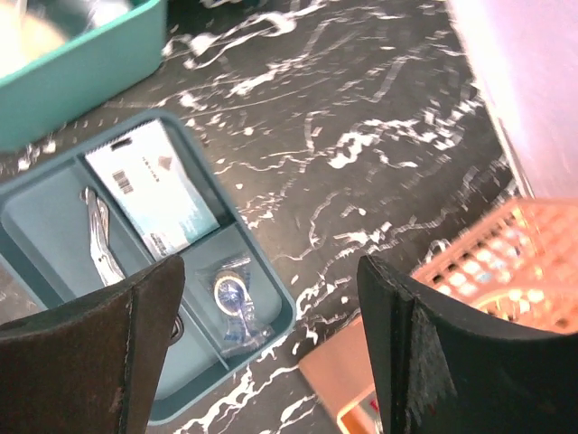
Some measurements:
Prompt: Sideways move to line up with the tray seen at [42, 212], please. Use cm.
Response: 17.8 to the left

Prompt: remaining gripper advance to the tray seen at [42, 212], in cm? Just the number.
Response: 9.6

